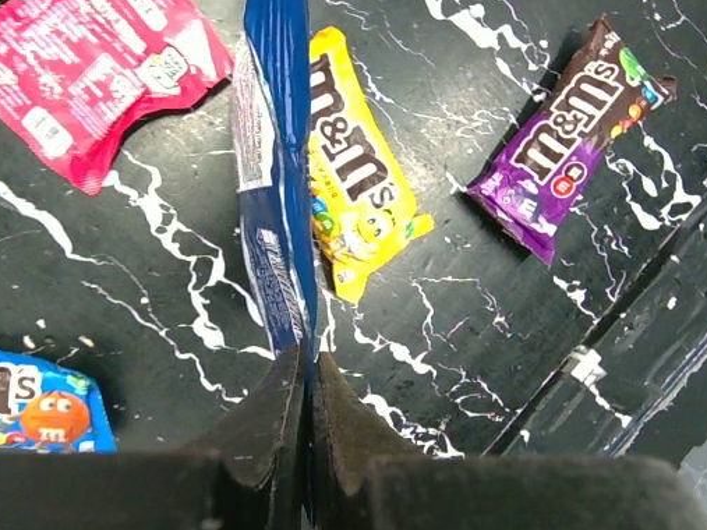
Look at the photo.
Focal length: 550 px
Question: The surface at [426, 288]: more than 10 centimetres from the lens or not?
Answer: yep

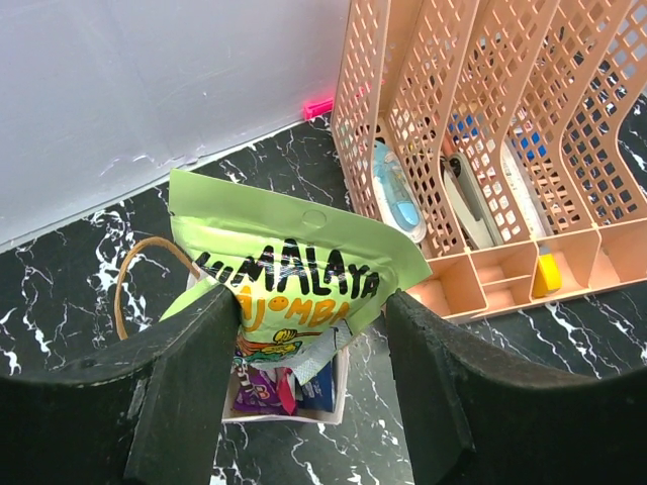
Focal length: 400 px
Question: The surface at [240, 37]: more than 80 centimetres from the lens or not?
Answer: nope

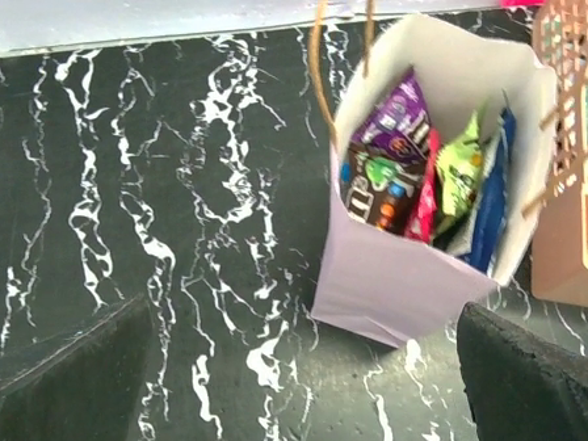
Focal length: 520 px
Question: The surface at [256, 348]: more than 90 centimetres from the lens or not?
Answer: nope

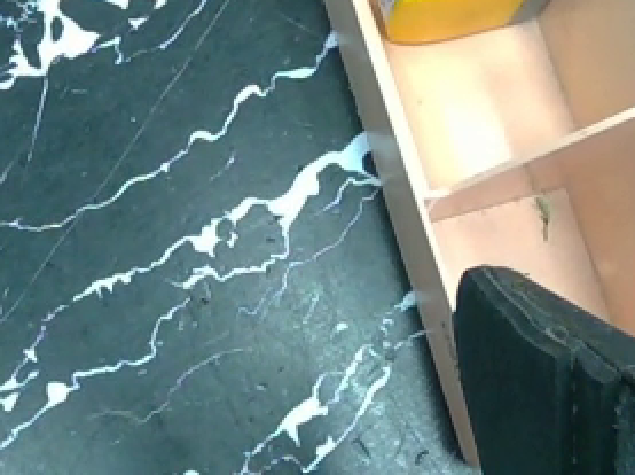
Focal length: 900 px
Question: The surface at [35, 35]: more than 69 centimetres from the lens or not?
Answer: nope

